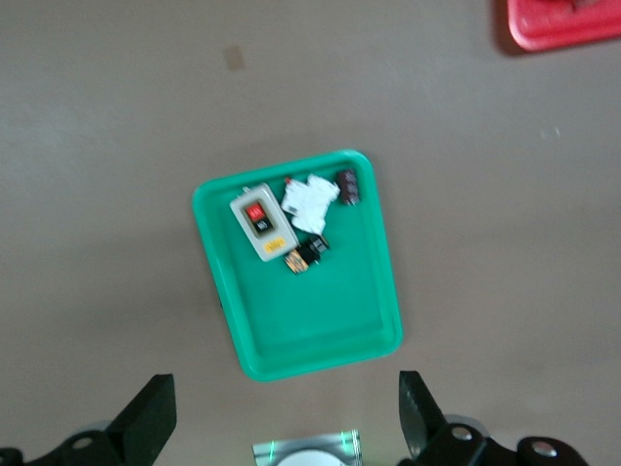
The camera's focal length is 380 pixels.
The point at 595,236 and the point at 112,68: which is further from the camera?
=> The point at 595,236.
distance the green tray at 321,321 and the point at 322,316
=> About 1.1 centimetres.
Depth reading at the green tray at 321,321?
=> About 62.0 centimetres.
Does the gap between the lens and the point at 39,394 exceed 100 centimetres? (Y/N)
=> N.
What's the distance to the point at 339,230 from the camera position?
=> About 58.4 centimetres.
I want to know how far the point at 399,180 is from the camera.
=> About 57.4 centimetres.
